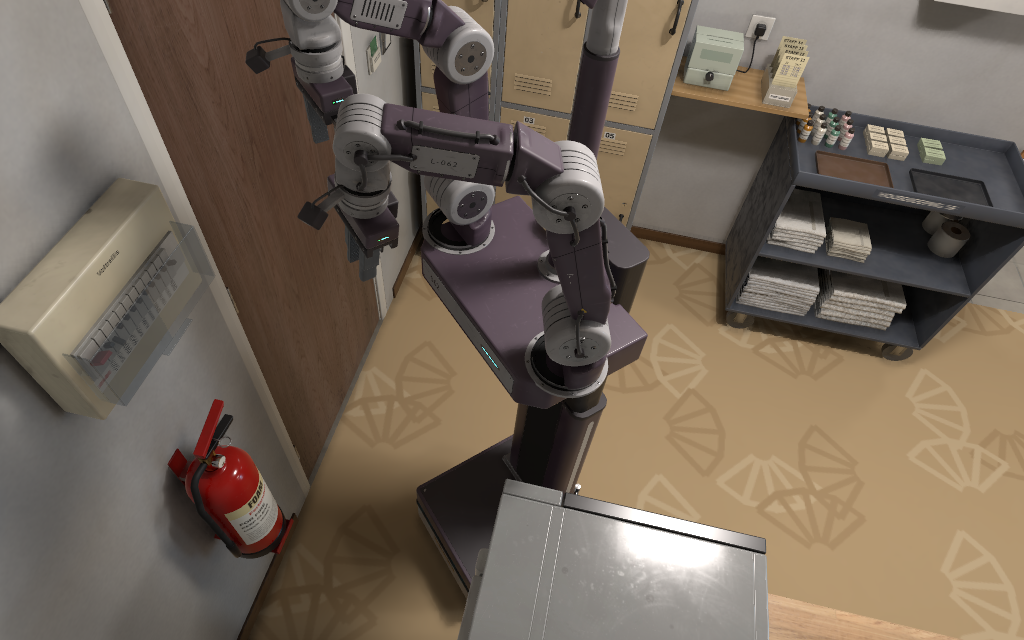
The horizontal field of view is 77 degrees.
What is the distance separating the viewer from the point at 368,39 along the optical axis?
1998mm

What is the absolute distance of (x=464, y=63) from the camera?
97.2cm

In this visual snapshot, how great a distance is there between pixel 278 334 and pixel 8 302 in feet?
3.129

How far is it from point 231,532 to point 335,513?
2.669 feet

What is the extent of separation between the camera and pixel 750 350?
2.885 m

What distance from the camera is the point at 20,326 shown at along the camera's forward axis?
86.8 cm

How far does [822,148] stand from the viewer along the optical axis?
239.7 centimetres

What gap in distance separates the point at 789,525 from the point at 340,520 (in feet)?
5.404

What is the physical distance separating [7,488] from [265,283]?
2.665ft

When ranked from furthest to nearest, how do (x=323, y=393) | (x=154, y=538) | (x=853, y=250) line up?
1. (x=853, y=250)
2. (x=323, y=393)
3. (x=154, y=538)

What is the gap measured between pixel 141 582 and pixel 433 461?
117.2 cm

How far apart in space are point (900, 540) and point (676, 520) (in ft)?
5.632

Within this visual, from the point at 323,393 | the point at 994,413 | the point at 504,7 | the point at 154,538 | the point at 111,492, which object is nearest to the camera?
the point at 111,492

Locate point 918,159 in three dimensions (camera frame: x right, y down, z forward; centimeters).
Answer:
(151.9, -60.0, 239.8)

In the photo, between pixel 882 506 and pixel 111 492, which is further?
pixel 882 506

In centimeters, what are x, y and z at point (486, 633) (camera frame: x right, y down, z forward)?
(-4.1, 50.8, 104.0)

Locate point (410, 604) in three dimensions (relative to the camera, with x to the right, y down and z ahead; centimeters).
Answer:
(-33.6, 94.3, 212.6)

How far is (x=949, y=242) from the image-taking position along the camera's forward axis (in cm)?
253.3

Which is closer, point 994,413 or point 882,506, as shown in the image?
point 882,506

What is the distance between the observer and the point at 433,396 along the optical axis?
2621mm

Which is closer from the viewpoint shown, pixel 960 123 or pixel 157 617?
pixel 157 617

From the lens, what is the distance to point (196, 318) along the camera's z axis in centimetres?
138.1

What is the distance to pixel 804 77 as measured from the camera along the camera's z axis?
248.7 centimetres
